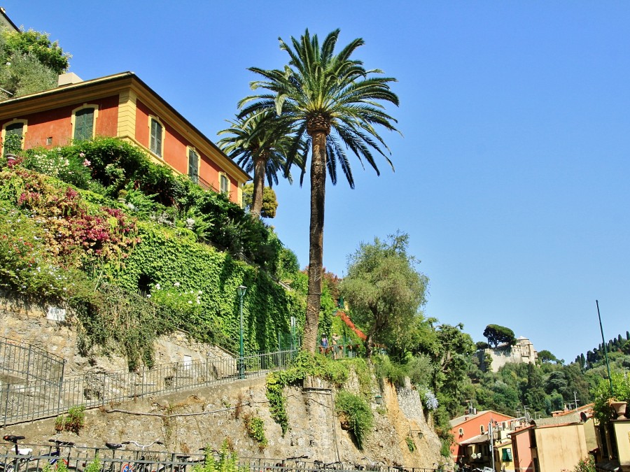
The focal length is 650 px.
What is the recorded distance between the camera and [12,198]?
18601mm

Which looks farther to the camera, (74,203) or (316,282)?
(316,282)

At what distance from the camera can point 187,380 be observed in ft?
62.8

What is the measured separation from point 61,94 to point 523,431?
32.9 metres

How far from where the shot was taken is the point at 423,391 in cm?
3265

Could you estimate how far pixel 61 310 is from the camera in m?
16.7

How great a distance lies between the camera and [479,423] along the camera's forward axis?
2932 inches

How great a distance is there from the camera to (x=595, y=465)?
2461cm

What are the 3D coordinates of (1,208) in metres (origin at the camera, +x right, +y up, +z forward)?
(-8.49, 0.76, 17.88)

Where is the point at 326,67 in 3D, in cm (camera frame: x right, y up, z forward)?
(44, 642, 2484)

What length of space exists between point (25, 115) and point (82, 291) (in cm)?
1370

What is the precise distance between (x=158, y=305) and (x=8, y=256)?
17.2ft

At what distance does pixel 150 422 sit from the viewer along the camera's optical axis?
14827 millimetres

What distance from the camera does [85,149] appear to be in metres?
23.7

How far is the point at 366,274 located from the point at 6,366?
61.1ft

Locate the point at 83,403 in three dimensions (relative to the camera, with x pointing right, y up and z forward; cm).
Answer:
(-524, -379, 1493)

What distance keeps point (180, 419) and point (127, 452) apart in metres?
2.33

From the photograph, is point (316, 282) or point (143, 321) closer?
point (143, 321)

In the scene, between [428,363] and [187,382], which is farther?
[428,363]

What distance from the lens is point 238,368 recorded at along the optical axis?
21.4 metres

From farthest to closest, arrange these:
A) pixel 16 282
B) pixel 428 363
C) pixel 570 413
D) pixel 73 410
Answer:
pixel 570 413 > pixel 428 363 > pixel 16 282 > pixel 73 410

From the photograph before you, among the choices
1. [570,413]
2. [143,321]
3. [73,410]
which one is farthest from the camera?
[570,413]

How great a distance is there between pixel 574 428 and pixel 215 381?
874 inches
